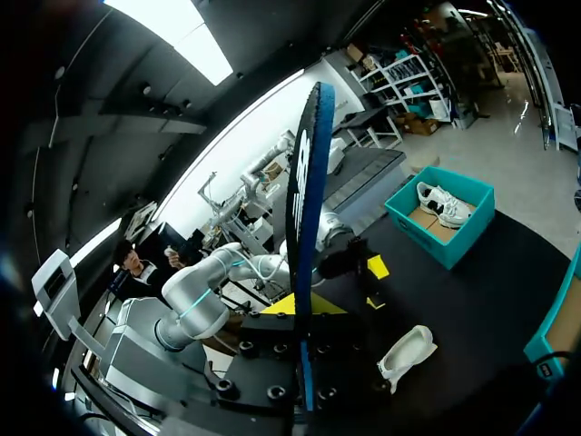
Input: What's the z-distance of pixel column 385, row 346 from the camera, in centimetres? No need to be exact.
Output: 46 cm
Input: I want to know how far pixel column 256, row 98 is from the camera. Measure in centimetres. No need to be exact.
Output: 375 cm
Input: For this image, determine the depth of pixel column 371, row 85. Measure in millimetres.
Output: 3663 mm
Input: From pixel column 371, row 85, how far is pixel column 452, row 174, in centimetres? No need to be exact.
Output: 462 cm
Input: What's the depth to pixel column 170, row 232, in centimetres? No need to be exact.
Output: 225 cm
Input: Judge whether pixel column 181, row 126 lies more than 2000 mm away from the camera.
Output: yes
